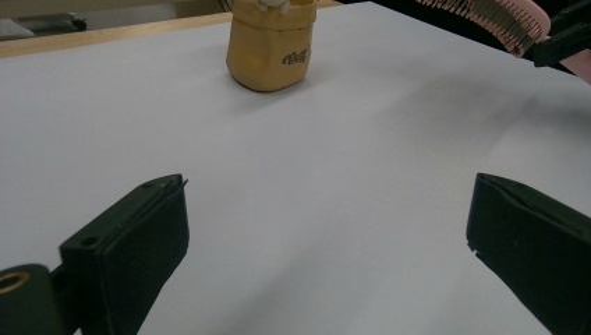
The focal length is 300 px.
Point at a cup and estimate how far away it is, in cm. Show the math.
Pixel: (272, 45)
Endpoints: (229, 40), (310, 48)
Size in the image = √((310 − 229)² + (48 − 40)²) = 81 px
True size ≈ 7.6 cm
Depth = focal length × true size ÷ size in the image = 300 × 7.6 ÷ 81 = 28.1 cm
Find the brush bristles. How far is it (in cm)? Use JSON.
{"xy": [491, 16], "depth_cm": 25.3}
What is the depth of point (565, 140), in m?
0.30
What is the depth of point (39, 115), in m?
0.23
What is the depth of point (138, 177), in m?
0.20
